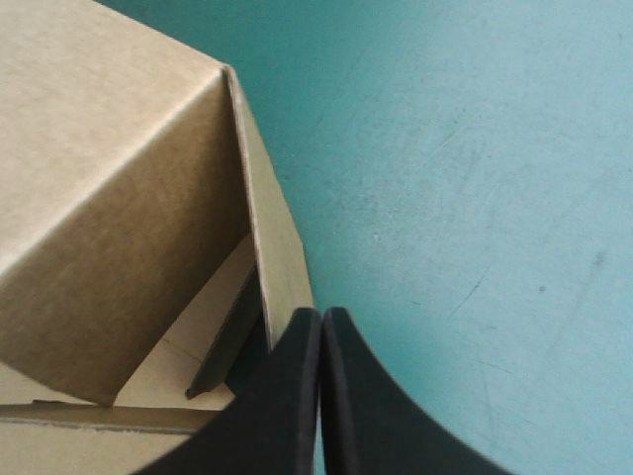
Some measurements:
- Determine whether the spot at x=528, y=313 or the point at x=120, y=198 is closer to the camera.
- The point at x=120, y=198
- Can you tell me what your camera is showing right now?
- I see part of a brown cardboard box with something dark inside it, on a worn blue-green surface, with dark pointed gripper fingers at the bottom of the view.
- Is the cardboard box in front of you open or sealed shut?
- It's open.
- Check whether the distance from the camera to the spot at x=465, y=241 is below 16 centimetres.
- No
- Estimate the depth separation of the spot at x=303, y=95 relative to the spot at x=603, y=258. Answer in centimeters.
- 4.7 centimetres
